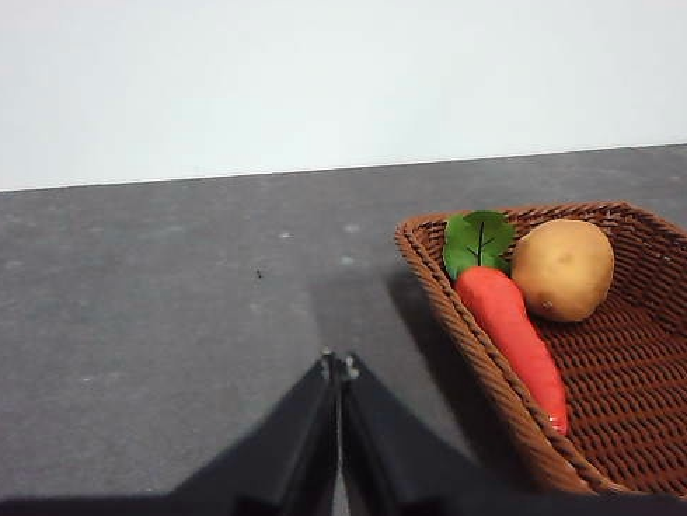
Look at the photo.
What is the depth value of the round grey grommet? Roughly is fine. I can't find the round grey grommet in this picture.
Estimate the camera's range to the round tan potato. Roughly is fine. The depth is 394 millimetres.
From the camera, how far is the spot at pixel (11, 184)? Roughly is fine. Its depth is about 708 millimetres.
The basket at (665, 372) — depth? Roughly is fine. 371 millimetres.
